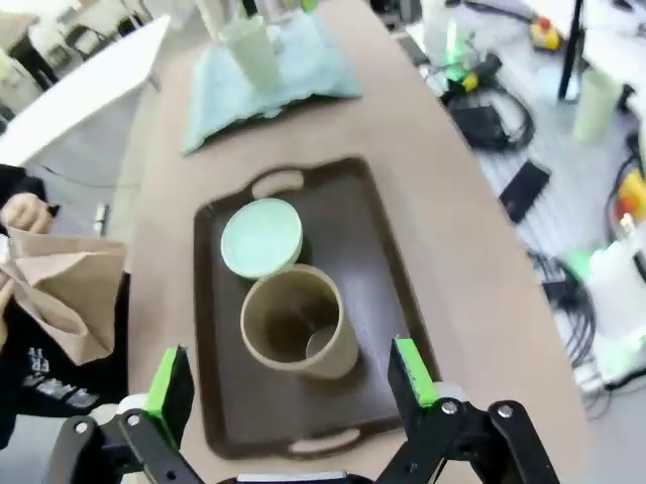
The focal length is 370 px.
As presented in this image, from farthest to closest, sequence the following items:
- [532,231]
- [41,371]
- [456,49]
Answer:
[456,49]
[532,231]
[41,371]

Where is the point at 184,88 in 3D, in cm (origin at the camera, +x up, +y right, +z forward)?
(41.6, -33.9, 84.1)

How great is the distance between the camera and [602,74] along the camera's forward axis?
518 mm

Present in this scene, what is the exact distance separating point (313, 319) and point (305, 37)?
690 mm

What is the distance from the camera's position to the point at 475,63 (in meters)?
0.820

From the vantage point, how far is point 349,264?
483 mm

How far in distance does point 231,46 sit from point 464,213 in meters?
0.492

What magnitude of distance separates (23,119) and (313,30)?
158.1 cm

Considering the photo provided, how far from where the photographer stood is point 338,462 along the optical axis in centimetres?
36.5

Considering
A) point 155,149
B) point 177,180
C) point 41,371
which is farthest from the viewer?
point 155,149

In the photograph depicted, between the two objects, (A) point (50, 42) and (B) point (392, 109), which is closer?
(B) point (392, 109)

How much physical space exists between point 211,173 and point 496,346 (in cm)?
54.1

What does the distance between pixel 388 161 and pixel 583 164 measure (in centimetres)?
45.1

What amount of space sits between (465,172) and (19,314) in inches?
26.95

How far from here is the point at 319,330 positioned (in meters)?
0.444

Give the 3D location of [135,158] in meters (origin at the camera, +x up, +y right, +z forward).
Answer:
(0.625, -1.241, 2.269)

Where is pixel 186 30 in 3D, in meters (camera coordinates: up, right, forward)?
(2.275, -1.346, 3.174)

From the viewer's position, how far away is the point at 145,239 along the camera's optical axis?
612mm

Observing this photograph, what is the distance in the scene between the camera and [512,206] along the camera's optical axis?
599 mm

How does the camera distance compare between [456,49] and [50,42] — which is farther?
[50,42]

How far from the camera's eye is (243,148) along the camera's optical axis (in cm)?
65.2

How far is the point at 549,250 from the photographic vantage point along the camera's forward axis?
55.0 centimetres

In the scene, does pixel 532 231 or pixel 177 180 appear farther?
pixel 177 180
